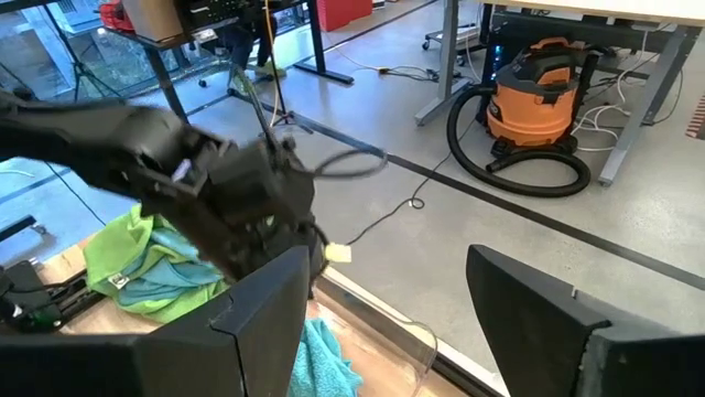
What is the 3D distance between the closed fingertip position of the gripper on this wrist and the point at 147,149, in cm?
24.7

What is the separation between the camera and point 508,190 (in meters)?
2.02

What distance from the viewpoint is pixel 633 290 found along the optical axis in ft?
4.96

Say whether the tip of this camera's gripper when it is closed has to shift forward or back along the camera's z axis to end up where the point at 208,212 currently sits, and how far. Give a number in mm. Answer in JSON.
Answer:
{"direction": "forward", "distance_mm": 194}

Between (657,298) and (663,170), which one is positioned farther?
(663,170)

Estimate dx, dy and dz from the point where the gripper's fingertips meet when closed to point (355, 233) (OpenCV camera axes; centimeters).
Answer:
(-3.0, 16.2, 176.7)

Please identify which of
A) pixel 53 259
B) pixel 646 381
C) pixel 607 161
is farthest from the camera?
pixel 607 161

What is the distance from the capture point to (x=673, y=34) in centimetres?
165.6

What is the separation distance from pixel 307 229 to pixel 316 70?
11.183 feet

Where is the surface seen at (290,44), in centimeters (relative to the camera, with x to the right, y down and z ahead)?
(-77.8, -173.9, 402.4)

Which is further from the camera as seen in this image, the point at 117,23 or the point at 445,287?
the point at 117,23

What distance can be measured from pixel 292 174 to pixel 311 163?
2.09 meters

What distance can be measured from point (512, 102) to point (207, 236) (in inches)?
84.91

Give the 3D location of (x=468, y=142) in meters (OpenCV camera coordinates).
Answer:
(0.731, -0.371, 2.379)

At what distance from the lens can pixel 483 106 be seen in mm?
2469

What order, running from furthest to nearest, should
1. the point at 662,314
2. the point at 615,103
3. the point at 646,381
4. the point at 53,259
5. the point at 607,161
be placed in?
the point at 615,103
the point at 607,161
the point at 662,314
the point at 53,259
the point at 646,381

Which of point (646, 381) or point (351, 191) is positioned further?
point (351, 191)

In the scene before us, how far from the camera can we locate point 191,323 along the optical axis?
61mm

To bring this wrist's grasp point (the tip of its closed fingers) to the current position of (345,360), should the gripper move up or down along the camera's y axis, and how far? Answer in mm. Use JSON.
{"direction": "down", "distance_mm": 207}

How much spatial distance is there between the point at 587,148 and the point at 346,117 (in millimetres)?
1674

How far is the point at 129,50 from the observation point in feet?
10.17

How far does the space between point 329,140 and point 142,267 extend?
6.724 ft

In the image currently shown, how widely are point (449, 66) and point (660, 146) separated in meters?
1.47

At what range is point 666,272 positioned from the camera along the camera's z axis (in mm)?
1567

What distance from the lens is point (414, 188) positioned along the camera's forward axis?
6.936ft

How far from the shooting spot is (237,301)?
6.9 cm

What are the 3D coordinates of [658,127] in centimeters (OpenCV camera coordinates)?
(202.8, -48.2, 239.6)
